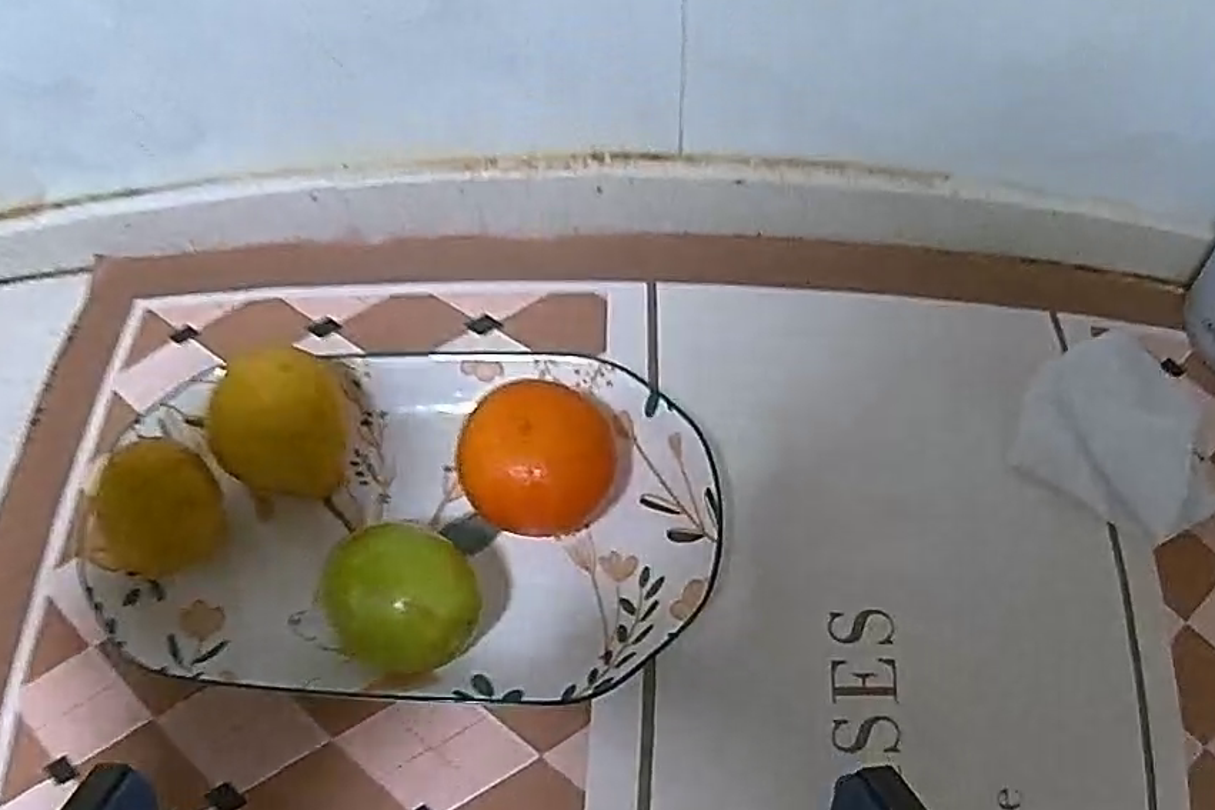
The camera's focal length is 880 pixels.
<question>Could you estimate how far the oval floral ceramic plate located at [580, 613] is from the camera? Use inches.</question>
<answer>approx. 13.8 in</answer>
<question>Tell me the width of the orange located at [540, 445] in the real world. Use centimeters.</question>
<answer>approx. 6.2 cm</answer>
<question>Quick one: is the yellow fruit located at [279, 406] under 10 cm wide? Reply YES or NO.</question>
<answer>YES</answer>
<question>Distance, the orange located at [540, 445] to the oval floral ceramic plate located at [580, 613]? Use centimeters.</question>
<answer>approx. 7.0 cm</answer>
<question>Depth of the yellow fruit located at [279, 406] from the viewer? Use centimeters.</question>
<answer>approx. 35.1 cm</answer>
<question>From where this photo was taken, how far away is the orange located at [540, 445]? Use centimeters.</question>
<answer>approx. 33.3 cm</answer>
